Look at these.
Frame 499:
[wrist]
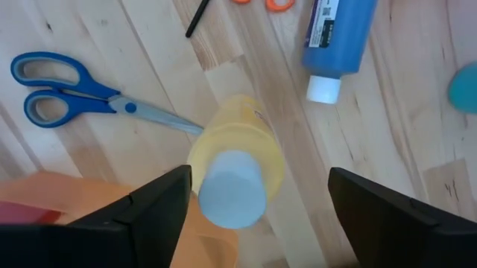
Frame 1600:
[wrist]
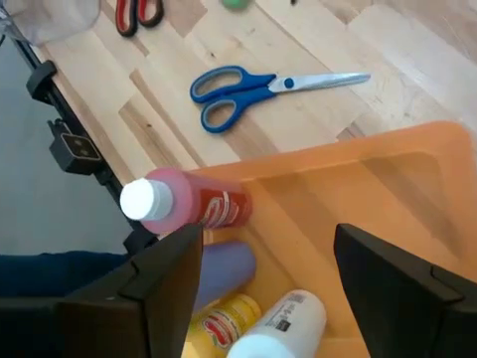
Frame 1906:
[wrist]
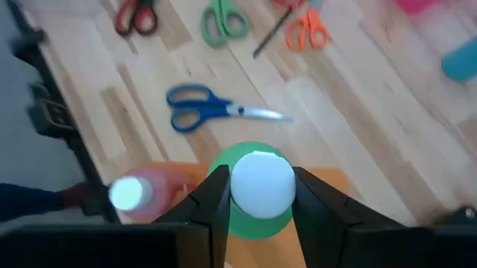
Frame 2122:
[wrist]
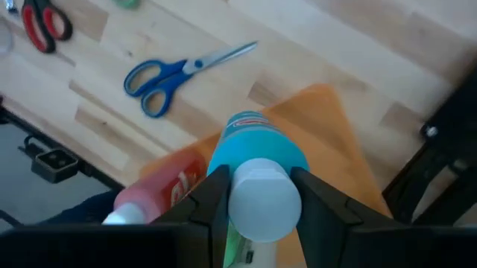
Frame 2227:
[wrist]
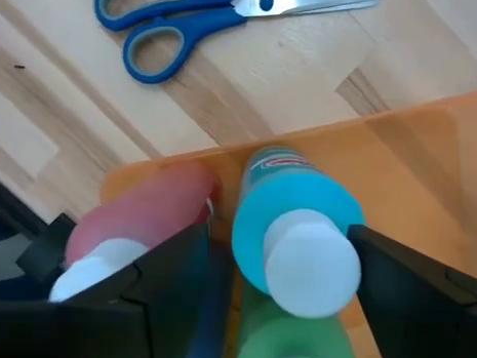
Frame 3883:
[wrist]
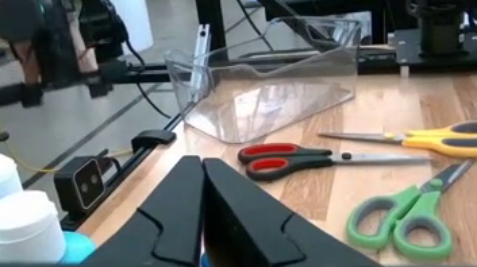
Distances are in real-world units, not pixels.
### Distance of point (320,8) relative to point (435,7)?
56.8 cm

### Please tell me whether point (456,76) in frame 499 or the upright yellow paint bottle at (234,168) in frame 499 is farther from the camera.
point (456,76) in frame 499

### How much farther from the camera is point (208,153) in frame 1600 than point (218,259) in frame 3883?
29.7 cm

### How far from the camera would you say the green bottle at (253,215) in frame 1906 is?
8.8 cm

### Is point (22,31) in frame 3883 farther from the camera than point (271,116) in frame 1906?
yes

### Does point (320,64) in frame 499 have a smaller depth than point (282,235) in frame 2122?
no

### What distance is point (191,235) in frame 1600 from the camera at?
9.3 cm

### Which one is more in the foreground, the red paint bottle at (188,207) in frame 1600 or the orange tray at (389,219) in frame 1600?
the red paint bottle

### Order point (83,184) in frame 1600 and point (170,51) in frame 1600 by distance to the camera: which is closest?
point (170,51) in frame 1600

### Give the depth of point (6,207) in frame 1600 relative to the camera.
181.8 cm

